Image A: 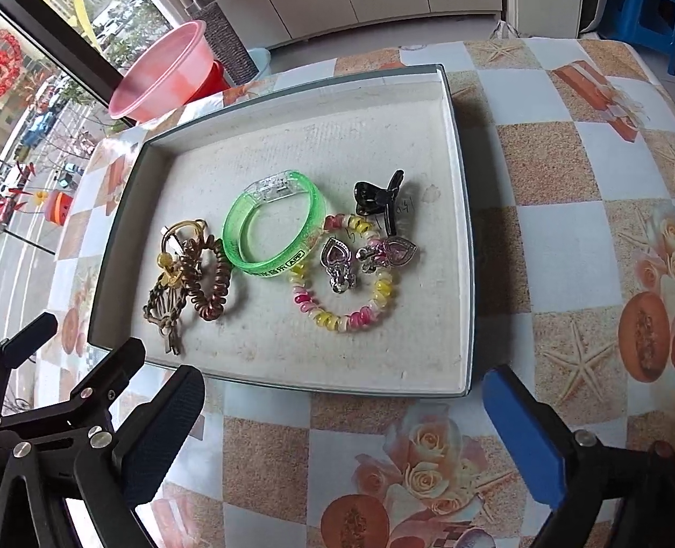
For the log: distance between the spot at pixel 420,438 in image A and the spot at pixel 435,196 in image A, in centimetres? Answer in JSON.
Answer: {"result_cm": 14.4}
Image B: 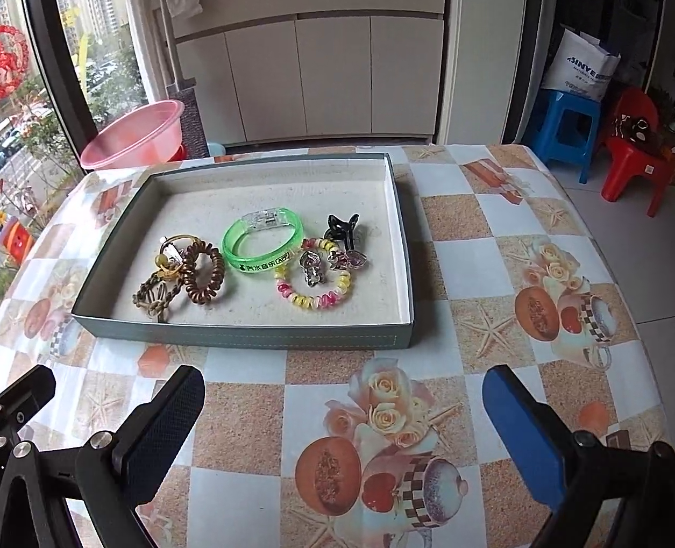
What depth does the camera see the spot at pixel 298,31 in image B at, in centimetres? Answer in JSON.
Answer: {"result_cm": 102.4}
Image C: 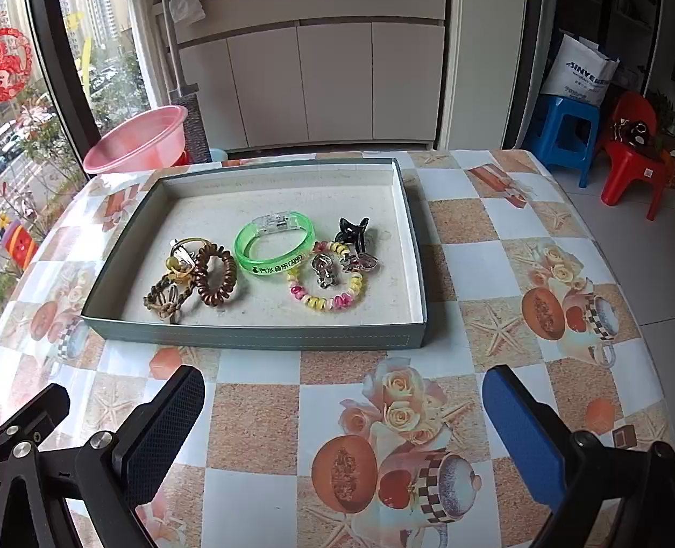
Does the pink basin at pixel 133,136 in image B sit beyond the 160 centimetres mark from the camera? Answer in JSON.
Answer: {"result": false}
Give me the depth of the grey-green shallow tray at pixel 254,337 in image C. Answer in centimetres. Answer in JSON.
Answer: {"result_cm": 22.7}
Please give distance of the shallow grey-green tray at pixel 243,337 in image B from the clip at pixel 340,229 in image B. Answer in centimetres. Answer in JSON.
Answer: {"result_cm": 12.5}
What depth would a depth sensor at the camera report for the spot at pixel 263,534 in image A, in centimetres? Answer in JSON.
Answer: {"result_cm": 16.5}
